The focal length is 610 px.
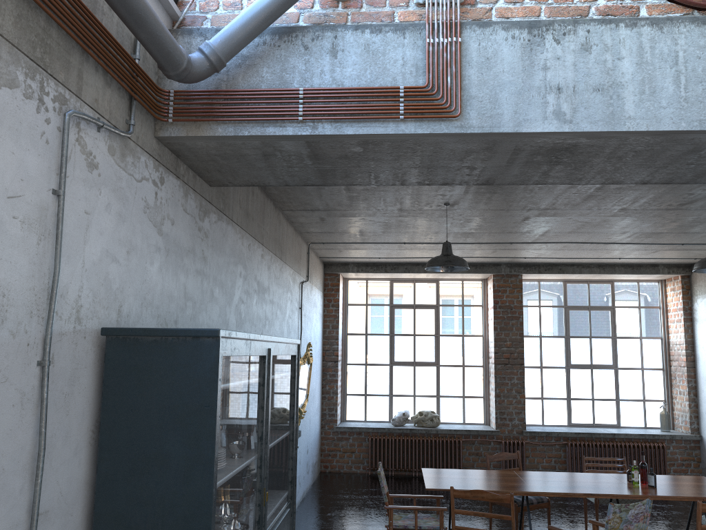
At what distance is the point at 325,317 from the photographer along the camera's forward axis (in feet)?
38.4

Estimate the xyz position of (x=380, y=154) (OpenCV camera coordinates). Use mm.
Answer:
(170, -692, 3821)

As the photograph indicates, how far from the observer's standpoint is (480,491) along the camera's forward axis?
216 inches

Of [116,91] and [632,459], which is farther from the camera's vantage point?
[632,459]

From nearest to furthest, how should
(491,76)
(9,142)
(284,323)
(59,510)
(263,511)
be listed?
(9,142) → (59,510) → (491,76) → (263,511) → (284,323)

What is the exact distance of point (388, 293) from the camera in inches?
491

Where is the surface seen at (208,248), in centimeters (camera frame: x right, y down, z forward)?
(-109, -13, 459)

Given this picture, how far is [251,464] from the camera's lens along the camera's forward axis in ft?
11.8

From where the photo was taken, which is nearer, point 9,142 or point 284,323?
point 9,142

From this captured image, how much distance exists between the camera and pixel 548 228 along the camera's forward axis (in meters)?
8.30

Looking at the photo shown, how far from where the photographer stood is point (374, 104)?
346 cm

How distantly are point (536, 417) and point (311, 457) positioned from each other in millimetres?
4593

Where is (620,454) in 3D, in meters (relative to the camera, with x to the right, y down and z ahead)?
(4.76, 3.36, 10.87)

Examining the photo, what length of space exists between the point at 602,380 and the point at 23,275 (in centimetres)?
1162

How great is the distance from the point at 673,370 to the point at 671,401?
0.61 meters

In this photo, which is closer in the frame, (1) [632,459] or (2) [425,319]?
(1) [632,459]

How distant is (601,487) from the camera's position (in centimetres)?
612

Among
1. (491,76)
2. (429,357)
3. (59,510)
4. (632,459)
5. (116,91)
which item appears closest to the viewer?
(59,510)

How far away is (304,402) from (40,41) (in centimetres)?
723

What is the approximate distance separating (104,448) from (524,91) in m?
2.85

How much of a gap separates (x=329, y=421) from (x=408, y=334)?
7.74ft

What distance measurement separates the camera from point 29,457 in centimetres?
237

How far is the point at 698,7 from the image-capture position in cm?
351
